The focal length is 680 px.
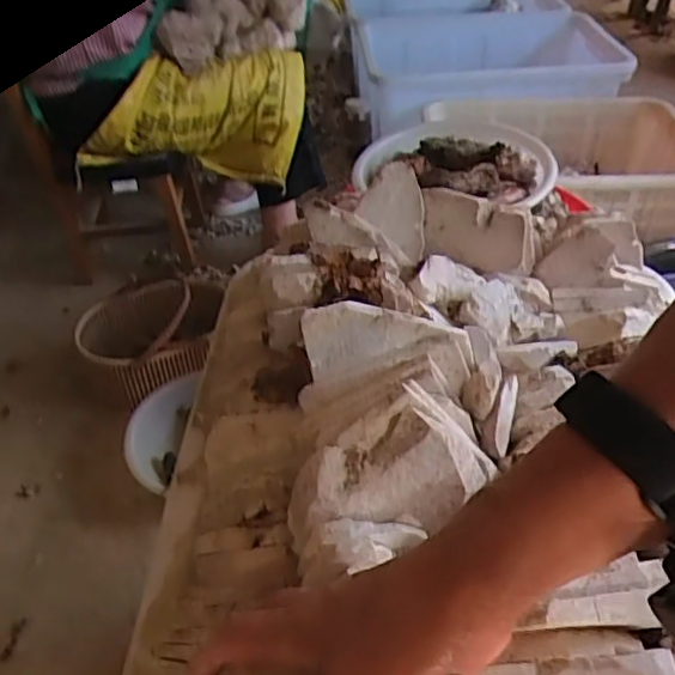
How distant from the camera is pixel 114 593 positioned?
1.077 m

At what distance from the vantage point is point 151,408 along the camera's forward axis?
1242 millimetres

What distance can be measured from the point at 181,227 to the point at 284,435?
3.957ft

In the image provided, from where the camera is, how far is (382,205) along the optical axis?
574mm

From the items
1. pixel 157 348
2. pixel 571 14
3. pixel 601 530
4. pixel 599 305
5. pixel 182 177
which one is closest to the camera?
pixel 601 530

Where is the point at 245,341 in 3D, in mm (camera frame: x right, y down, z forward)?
(-79, 4, 587)

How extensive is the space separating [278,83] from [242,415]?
113.0 cm

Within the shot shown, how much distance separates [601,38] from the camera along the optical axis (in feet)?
5.635

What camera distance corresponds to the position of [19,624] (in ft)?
3.383

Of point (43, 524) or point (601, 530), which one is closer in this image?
point (601, 530)

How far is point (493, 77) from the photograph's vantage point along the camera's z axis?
1.641 m

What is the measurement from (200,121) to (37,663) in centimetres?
104.3

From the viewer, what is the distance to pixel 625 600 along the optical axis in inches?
12.94

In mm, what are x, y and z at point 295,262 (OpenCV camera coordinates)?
(-33, -57, 524)

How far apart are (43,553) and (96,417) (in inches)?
11.05

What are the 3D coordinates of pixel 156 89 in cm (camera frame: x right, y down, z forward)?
(-35.9, -49.2, 135.4)

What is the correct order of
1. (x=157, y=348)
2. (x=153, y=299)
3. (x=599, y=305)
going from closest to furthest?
(x=599, y=305), (x=157, y=348), (x=153, y=299)

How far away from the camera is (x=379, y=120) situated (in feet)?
6.072

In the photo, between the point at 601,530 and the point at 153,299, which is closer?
the point at 601,530

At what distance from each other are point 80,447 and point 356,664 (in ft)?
3.729

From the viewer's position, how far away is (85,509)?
115.2 cm

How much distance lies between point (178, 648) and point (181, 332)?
42.94 inches
